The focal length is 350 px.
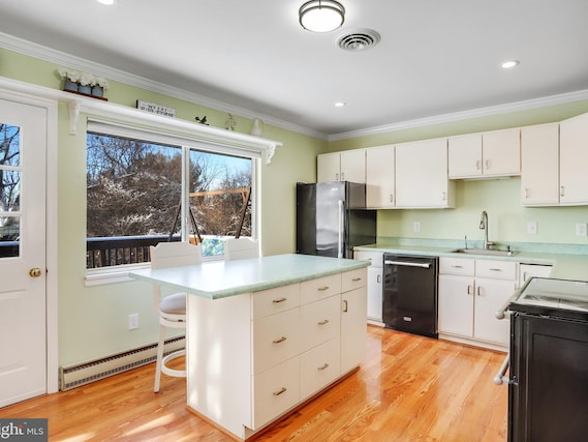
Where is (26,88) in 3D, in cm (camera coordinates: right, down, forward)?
(-167, -83, 223)

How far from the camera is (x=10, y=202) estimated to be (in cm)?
233

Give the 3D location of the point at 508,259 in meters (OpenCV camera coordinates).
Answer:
(1.94, 0.34, 3.05)

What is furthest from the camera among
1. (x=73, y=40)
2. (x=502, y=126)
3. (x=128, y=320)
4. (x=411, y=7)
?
(x=502, y=126)

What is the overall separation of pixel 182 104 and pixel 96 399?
245 centimetres

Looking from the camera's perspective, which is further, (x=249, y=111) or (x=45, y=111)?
(x=249, y=111)

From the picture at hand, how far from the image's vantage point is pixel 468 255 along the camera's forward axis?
3293 mm

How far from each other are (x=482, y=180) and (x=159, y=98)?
3.31m

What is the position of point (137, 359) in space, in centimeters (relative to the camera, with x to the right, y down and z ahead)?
(-128, 114, 290)

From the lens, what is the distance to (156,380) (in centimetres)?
243

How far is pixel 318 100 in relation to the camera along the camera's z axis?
11.4 feet

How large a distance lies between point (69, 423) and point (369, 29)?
2.97 meters

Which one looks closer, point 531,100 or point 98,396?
point 98,396

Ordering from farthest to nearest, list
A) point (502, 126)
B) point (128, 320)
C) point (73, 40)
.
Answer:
point (502, 126)
point (128, 320)
point (73, 40)

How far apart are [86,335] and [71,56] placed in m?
2.03

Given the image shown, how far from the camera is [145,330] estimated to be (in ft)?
9.80

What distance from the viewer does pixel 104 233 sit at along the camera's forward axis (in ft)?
9.51

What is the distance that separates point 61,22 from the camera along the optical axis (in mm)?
2115

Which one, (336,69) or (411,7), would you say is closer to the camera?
(411,7)

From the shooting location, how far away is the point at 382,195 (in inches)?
161

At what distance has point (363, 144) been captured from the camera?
15.1ft

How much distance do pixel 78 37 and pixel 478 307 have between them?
3.85 metres

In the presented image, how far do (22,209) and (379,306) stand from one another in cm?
330
